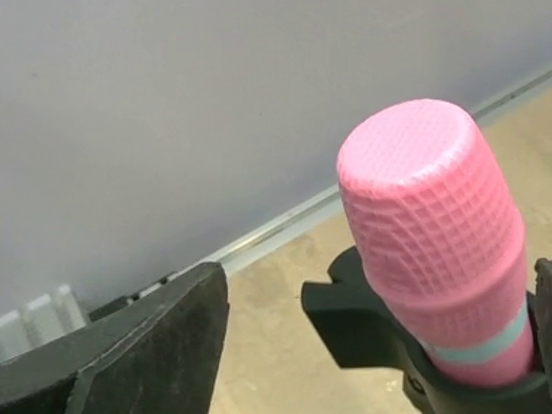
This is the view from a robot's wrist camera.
Prompt: Please tell me whether point <513, 189> or point <177, 69> is farther from the camera. Return JSON.
Response: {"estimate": "point <513, 189>"}

Prompt: Please tell me whether point <340, 22> or point <176, 352> is farther from the camera. Return JSON.
Response: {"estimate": "point <340, 22>"}

Prompt: Please tell me whether point <258, 56> or point <424, 261> is farther from the camera. Return JSON.
Response: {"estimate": "point <258, 56>"}

Prompt: how far away is point <325, 85> from the camera in this shot
In mm, please. Return JSON.
Response: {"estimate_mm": 601}

